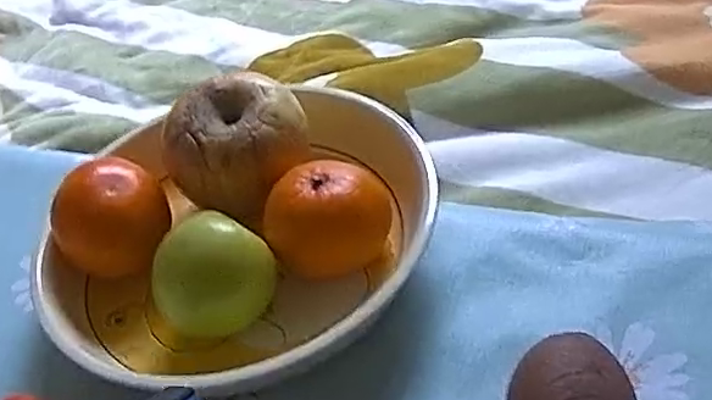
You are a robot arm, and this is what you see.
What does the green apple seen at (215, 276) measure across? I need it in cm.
Approximately 5.2 centimeters.
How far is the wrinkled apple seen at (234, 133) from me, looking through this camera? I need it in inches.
Depth: 16.1 inches.
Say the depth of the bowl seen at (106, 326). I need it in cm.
39.7 centimeters from the camera.
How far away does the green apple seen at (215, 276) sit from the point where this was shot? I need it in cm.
That's 36.5 centimeters.
